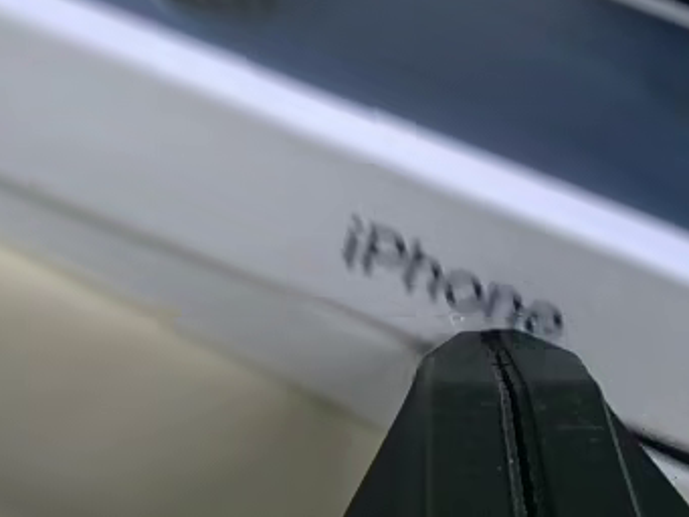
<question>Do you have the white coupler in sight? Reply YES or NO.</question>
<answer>NO.</answer>
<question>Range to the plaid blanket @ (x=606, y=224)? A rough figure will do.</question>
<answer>I don't see any plaid blanket in this image.</answer>
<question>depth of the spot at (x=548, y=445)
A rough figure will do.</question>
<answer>Depth: 7 centimetres.</answer>
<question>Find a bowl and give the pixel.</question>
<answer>I don't see a bowl.</answer>
